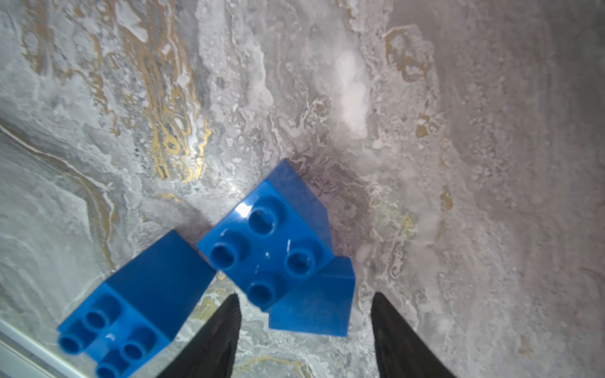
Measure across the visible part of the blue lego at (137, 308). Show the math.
True size ~ 3.1 cm
Edge pixels: (107, 278), (170, 341)
Size in the image = sqrt((170 - 107)**2 + (341 - 278)**2) = 89 px
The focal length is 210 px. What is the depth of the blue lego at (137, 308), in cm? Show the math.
Distance from the camera = focal length * true size / size in the image = 210 * 3.1 / 89 = 7.3 cm
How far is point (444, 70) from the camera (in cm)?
8.7
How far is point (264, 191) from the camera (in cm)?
6.2
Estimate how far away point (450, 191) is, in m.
0.099
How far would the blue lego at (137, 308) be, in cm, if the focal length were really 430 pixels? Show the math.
Distance from the camera = focal length * true size / size in the image = 430 * 3.1 / 89 = 15.0 cm
